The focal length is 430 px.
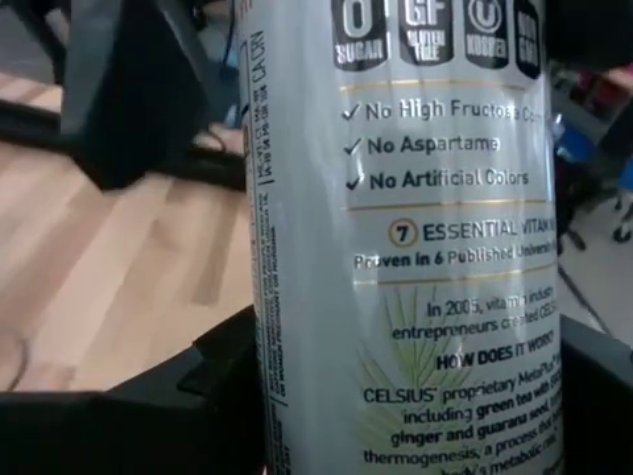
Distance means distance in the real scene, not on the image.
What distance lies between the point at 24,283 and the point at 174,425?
1.349 ft

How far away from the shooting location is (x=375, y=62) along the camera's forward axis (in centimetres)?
6.1

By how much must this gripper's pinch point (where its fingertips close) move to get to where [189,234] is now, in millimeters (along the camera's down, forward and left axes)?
(-24, 391, 163)

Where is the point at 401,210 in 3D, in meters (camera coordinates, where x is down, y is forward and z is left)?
(-0.004, 0.061, -0.012)

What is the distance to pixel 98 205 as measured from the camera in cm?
50.3

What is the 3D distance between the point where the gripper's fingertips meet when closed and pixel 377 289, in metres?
0.050

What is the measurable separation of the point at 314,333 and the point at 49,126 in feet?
2.111

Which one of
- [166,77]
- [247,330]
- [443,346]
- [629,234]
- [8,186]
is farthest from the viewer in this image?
[629,234]

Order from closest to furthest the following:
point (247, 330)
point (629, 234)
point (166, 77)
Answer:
1. point (247, 330)
2. point (166, 77)
3. point (629, 234)

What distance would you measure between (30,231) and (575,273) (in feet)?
8.476

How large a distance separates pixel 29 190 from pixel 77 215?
0.064m

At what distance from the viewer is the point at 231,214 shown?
0.548 metres

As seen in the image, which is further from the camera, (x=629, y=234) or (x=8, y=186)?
(x=629, y=234)

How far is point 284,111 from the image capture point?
0.067 metres

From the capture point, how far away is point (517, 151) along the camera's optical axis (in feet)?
0.209

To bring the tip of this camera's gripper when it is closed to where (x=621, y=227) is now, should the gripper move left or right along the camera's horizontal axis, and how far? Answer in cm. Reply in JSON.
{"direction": "right", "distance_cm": 224.2}

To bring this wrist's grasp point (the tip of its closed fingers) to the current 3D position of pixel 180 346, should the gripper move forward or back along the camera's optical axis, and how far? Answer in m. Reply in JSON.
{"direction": "forward", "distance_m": 0.268}

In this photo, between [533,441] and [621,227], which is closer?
[533,441]

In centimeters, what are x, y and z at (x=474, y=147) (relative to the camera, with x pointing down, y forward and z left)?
(-1.3, 6.1, -2.3)

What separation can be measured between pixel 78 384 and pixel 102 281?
0.110m

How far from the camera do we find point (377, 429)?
0.199 ft

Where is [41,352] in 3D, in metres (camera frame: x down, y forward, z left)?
(0.088, 0.344, 0.207)

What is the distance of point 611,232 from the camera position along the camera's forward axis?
2.911 m

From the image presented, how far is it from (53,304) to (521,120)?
16.26 inches

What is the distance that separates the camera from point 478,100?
0.061 metres

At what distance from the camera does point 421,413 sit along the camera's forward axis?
0.060 meters

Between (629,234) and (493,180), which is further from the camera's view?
(629,234)
